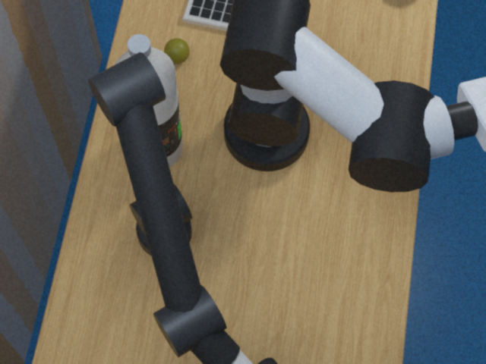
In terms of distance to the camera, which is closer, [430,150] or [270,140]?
[430,150]

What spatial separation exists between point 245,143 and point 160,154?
39.3 cm

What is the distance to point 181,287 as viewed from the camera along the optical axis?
3.867 feet

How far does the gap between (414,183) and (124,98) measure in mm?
410

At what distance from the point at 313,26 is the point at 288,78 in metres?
0.409

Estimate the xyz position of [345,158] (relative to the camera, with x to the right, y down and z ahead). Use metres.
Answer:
(0.164, -0.037, 1.565)

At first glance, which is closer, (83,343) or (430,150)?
(430,150)

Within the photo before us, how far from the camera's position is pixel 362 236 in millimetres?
1512

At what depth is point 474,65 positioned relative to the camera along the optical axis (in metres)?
2.591

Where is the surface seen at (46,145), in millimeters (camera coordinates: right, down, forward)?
(-436, -80, 2164)

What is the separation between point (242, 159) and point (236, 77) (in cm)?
24.6

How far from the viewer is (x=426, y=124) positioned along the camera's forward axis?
1266 mm

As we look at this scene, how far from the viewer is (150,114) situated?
1.148 metres

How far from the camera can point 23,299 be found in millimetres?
2168

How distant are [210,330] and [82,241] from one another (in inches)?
15.21

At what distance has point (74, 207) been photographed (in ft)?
5.009

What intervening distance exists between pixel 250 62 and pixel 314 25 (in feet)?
1.389

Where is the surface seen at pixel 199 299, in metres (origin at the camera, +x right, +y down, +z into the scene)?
(-0.053, 0.144, 1.191)

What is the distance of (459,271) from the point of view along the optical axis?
235.9 centimetres

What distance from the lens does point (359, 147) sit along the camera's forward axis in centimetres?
126.5
